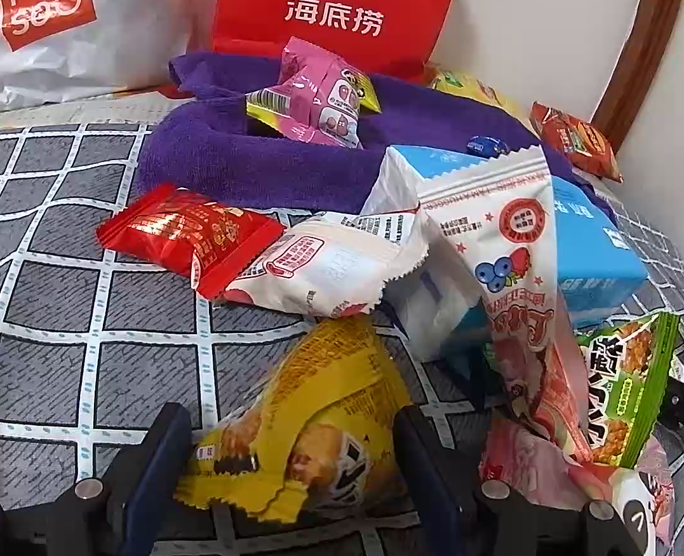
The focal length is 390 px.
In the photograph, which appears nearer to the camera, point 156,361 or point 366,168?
point 156,361

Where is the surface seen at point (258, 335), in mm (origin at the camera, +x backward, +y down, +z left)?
(-144, 22, 31)

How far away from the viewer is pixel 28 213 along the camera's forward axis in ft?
0.49

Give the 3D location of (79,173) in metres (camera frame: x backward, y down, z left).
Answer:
(-0.178, -0.063, 0.144)

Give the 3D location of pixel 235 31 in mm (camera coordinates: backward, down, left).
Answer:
(-313, -241, 93)

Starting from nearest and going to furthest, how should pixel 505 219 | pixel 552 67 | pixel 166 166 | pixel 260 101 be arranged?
pixel 505 219 < pixel 166 166 < pixel 260 101 < pixel 552 67

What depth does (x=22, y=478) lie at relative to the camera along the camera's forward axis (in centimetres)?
7.6

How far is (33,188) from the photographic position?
0.16 metres

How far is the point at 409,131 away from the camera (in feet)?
1.13

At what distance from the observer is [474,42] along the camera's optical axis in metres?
0.47

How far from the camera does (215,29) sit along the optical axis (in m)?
0.31

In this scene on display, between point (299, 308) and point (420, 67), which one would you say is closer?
point (299, 308)

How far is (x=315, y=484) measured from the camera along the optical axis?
0.246ft

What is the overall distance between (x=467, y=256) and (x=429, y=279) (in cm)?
3.7

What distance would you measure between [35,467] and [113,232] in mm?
98

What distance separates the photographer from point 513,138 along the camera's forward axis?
1.252ft

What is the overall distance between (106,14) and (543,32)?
59.2 cm

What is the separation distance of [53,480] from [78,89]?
0.34 m

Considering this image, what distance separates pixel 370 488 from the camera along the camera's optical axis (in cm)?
8.8

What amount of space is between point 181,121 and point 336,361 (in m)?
0.15

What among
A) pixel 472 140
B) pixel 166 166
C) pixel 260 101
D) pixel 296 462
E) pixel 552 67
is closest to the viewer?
pixel 296 462

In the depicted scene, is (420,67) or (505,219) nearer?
(505,219)

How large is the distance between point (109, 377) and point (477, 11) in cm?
59.3
